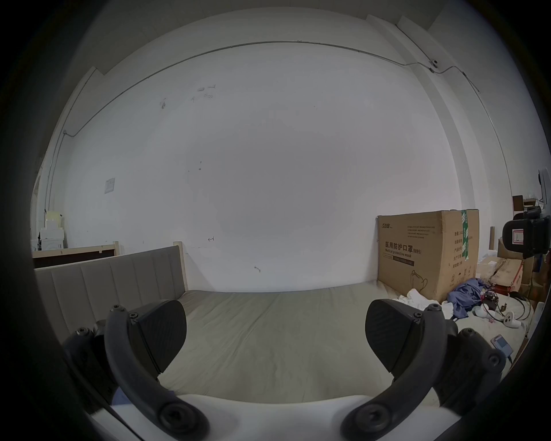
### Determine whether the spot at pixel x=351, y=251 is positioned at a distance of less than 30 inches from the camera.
No.

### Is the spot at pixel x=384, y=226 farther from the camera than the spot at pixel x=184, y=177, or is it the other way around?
The spot at pixel x=184, y=177.

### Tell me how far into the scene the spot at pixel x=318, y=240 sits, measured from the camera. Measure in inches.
Around 43.9 inches.

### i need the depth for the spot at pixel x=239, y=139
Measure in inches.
Around 45.3 inches.

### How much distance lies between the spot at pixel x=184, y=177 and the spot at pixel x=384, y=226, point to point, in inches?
Around 62.4 inches.

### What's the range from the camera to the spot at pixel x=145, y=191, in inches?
Around 46.2 inches.

